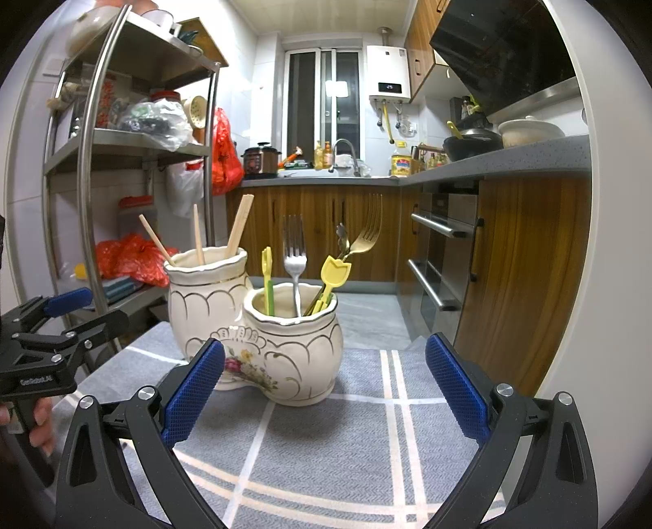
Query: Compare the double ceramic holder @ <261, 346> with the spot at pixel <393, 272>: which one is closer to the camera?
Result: the double ceramic holder @ <261, 346>
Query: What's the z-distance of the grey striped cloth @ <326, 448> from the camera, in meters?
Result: 0.164 m
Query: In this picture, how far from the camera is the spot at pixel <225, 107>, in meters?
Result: 1.453 m
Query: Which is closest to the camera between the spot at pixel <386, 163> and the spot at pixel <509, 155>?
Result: the spot at pixel <509, 155>
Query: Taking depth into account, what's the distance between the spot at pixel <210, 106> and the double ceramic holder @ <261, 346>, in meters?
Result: 0.963 m
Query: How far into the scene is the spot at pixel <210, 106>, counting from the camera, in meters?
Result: 0.739 m
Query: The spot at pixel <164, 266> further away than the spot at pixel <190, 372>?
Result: yes
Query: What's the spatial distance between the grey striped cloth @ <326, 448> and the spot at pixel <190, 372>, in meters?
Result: 0.147 m
